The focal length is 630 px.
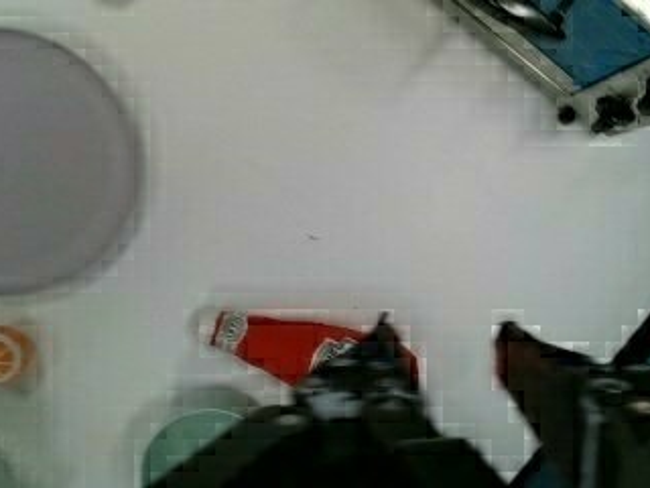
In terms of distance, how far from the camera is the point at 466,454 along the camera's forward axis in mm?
87

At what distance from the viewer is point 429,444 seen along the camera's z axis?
3.53 inches

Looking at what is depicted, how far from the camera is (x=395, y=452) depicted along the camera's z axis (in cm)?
8.7

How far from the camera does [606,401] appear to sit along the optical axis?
121mm

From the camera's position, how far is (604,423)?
11.6 cm

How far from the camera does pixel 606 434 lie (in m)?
0.115
